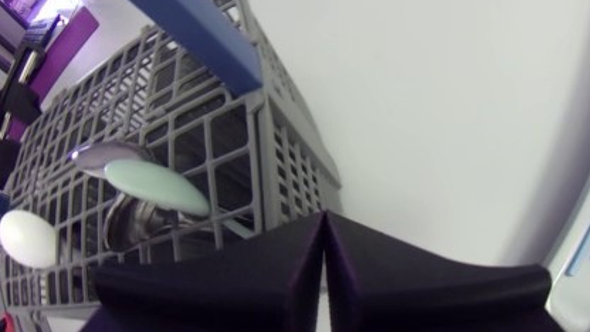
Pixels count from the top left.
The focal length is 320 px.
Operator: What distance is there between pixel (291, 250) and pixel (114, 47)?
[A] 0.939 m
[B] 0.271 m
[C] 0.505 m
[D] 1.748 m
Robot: C
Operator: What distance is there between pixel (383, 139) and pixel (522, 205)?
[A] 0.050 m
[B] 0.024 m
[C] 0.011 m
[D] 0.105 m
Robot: D
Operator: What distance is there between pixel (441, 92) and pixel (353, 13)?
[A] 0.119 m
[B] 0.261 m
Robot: A
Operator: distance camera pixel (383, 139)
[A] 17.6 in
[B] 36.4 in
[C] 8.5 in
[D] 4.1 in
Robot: C
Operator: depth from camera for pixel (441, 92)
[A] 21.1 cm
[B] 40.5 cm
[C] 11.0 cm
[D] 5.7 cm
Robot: A
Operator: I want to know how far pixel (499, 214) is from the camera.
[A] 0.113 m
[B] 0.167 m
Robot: B
